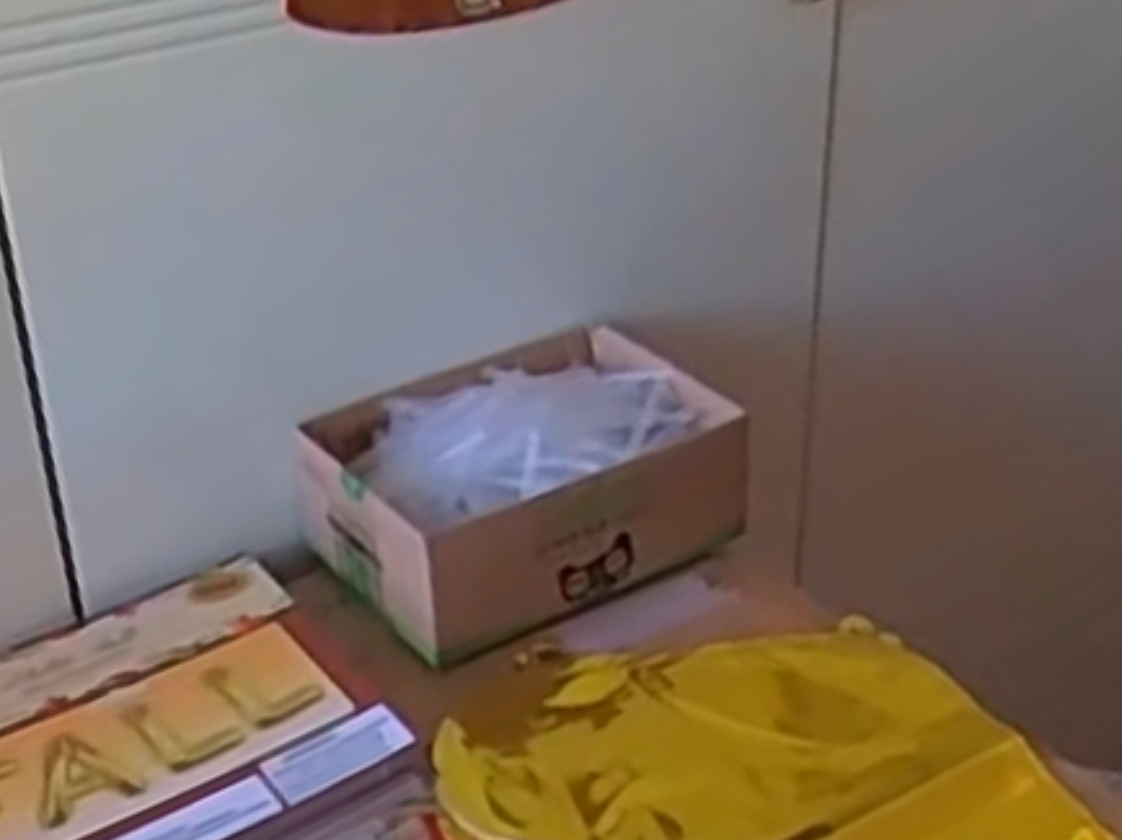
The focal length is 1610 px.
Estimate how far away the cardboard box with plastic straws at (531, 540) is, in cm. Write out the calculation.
Opposite edges: (323, 564), (747, 415)
True size ≈ 21.7 cm
Apparent size = √((747 − 323)² + (564 − 415)²) = 449 px
Distance = focal length × true size ÷ apparent size = 1610 × 21.7 ÷ 449 = 77.8 cm
